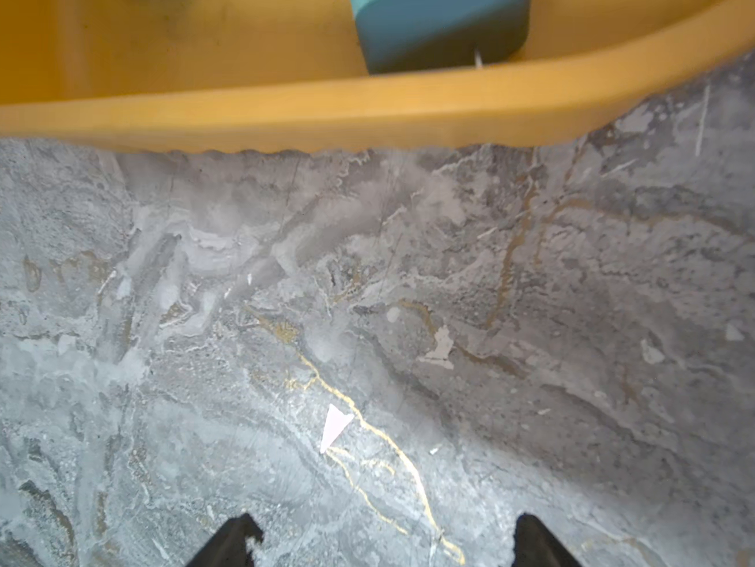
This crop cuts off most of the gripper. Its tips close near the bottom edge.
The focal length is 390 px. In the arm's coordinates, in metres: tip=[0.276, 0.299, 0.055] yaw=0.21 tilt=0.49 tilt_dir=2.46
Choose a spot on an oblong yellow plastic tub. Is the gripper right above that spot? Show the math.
Oblong yellow plastic tub: pixel (227, 66)
Spot straight below the gripper: (429, 467)
Error right in the image ≈ -0.076 m
Error up in the image ≈ 0.132 m
Image right, in the arm's axes = (cos(yaw), sin(yaw)) = (cos(0.21), sin(0.21)) = (0.978, 0.208)
Image up, in the arm's axes = (-sin(yaw), cos(yaw)) = (-0.208, 0.978)
Move = error right × image right + error up × image up = -0.076 × (0.978, 0.208) + 0.132 × (-0.208, 0.978) = (-0.102, 0.113) m
Target = tip + move = (0.276, 0.299) + (-0.102, 0.113) = (0.174, 0.412) m
Distance to move = √((-0.102)² + 0.113²) = 0.152 m
Lined up (within 0.02 m)? 0.152 ≥ 0.02, so no
